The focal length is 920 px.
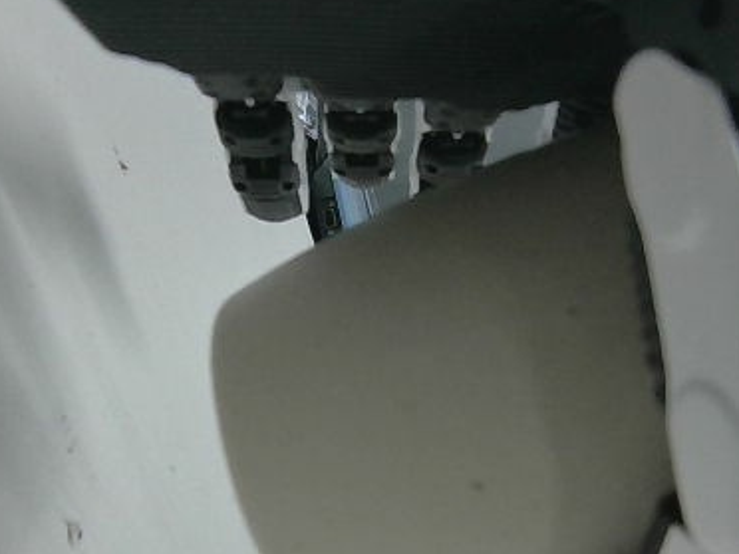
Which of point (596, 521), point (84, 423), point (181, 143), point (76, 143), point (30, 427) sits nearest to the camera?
point (596, 521)

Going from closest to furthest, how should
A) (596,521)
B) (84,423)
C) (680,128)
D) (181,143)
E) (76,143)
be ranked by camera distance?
(680,128) → (596,521) → (84,423) → (76,143) → (181,143)

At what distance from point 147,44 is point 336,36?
0.060ft

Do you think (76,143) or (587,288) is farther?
(76,143)

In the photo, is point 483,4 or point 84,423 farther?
point 84,423

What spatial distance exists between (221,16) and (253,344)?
48 millimetres

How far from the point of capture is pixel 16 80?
0.260 metres

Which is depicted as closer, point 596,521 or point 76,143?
point 596,521

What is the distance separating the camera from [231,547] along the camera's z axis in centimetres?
35.6

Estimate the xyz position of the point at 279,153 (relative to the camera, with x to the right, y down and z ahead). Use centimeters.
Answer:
(-1.6, -2.2, 16.6)

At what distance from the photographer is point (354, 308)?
0.376ft

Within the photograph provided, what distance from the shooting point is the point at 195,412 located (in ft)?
1.138

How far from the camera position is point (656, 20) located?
78mm

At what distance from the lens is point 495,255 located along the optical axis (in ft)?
0.358

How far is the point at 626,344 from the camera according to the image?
10.2 centimetres

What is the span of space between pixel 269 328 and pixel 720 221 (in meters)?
0.062

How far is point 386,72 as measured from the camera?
0.094m

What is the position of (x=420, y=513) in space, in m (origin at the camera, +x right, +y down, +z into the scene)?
(0.006, 0.029, 0.110)

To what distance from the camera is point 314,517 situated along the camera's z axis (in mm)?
115

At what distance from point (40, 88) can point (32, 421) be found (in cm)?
10.3

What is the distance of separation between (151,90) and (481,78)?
0.995 ft

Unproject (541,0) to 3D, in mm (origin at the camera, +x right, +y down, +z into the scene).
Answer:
(15, -25, 84)

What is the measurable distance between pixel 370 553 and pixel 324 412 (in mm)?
19
